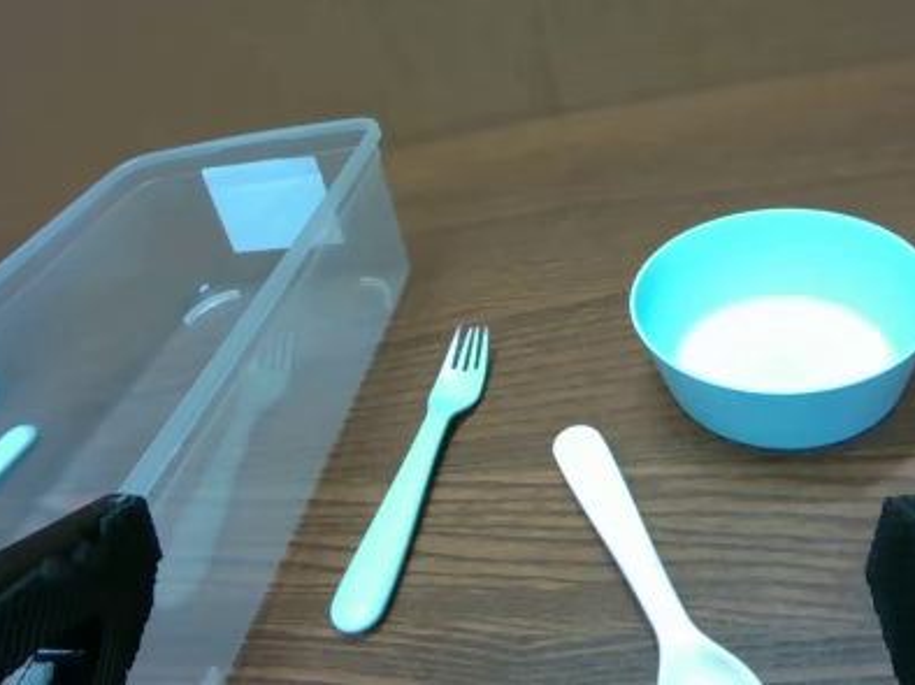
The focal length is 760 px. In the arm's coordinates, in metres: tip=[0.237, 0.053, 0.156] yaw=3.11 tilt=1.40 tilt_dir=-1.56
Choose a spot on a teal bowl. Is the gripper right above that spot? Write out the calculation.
Teal bowl: pixel (783, 303)
Where the gripper would land: below the picture
Error right in the picture ~ 0.097 m
Error up in the picture ~ 0.230 m
Picture right, in the arm's axes = (cos(yaw), sin(yaw)) = (cos(3.11), sin(3.11)) = (-1.000, 0.032)
Picture up, in the arm's axes = (-sin(yaw), cos(yaw)) = (-0.032, -1.000)
Move = error right * picture right + error up * picture up = 0.097 * (-1.000, 0.032) + 0.230 * (-0.032, -1.000) = (-0.104, -0.227) m
New position = tip + move = (0.237, 0.053) + (-0.104, -0.227) = (0.133, -0.174) m
Distance to move = sqrt((-0.104)**2 + (-0.227)**2) = 0.250 m
Lined up (within 0.02 m)? 0.250 >= 0.02, so no
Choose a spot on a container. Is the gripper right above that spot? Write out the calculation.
Container: pixel (175, 323)
Where the gripper would land: below the picture
Error right in the picture ~ -0.262 m
Error up in the picture ~ 0.317 m
Picture right, in the arm's axes = (cos(yaw), sin(yaw)) = (cos(3.11), sin(3.11)) = (-1.000, 0.032)
Picture up, in the arm's axes = (-sin(yaw), cos(yaw)) = (-0.032, -1.000)
Move = error right * picture right + error up * picture up = -0.262 * (-1.000, 0.032) + 0.317 * (-0.032, -1.000) = (0.252, -0.325) m
New position = tip + move = (0.237, 0.053) + (0.252, -0.325) = (0.489, -0.272) m
Distance to move = sqrt(0.252**2 + (-0.325)**2) = 0.411 m
Lined up (within 0.02 m)? 0.411 >= 0.02, so no
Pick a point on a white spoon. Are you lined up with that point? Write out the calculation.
White spoon: pixel (579, 442)
Where the gripper would land: below the picture
Error right in the picture ~ -0.008 m
Error up in the picture ~ 0.162 m
Picture right, in the arm's axes = (cos(yaw), sin(yaw)) = (cos(3.11), sin(3.11)) = (-1.000, 0.032)
Picture up, in the arm's axes = (-sin(yaw), cos(yaw)) = (-0.032, -1.000)
Move = error right * picture right + error up * picture up = -0.008 * (-1.000, 0.032) + 0.162 * (-0.032, -1.000) = (0.003, -0.162) m
New position = tip + move = (0.237, 0.053) + (0.003, -0.162) = (0.240, -0.109) m
Distance to move = sqrt(0.003**2 + (-0.162)**2) = 0.162 m
Lined up (within 0.02 m)? 0.162 >= 0.02, so no
